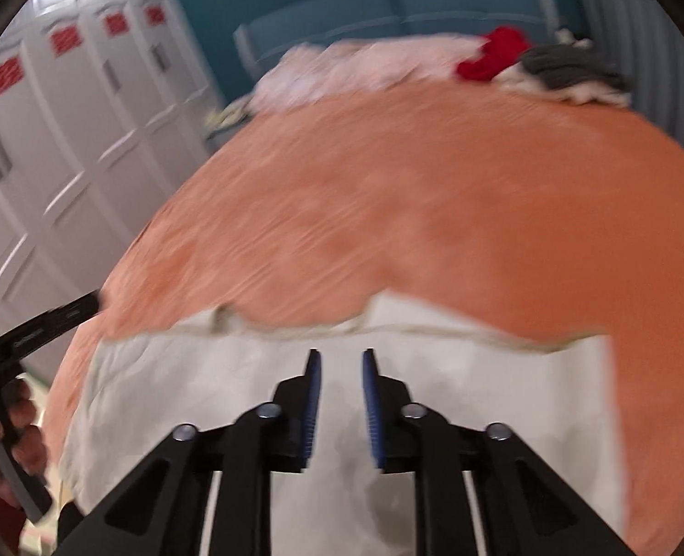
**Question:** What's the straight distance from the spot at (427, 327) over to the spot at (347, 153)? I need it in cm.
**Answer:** It comes to 44.6 cm.

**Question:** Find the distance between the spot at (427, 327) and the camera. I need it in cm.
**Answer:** 20.7 cm.

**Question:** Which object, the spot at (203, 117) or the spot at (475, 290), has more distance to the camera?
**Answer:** Farther: the spot at (203, 117)

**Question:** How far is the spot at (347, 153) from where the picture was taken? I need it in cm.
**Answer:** Approximately 54.0 cm.

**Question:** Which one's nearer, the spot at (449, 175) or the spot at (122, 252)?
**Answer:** The spot at (449, 175) is nearer the lens.

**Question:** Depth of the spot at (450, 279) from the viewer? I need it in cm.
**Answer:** Close to 26.1 cm.

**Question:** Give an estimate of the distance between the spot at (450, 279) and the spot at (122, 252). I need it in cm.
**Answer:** Straight line: 139.9 cm.

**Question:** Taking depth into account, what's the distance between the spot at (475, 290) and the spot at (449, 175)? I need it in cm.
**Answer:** Around 22.4 cm, point to point.

